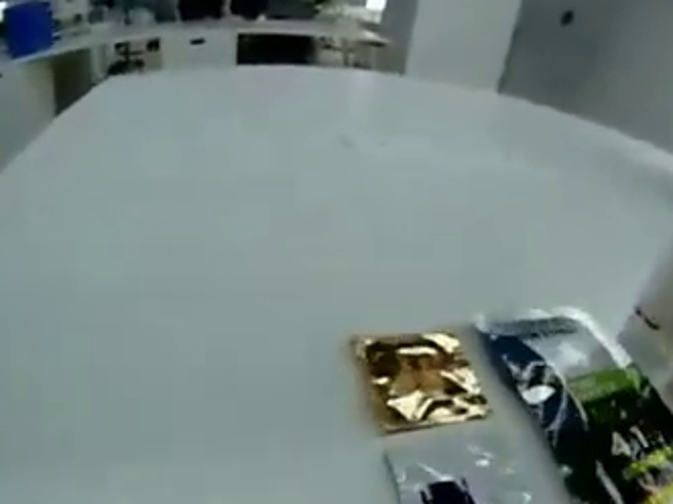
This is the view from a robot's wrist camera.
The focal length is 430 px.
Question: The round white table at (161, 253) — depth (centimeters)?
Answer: 28.6cm

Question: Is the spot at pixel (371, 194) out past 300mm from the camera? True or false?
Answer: true

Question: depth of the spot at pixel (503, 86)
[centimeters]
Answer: 310.1cm

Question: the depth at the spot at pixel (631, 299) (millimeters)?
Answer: 316mm

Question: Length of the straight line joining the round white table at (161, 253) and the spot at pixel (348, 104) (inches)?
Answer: 19.0in

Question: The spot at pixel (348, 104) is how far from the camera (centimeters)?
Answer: 68.0cm

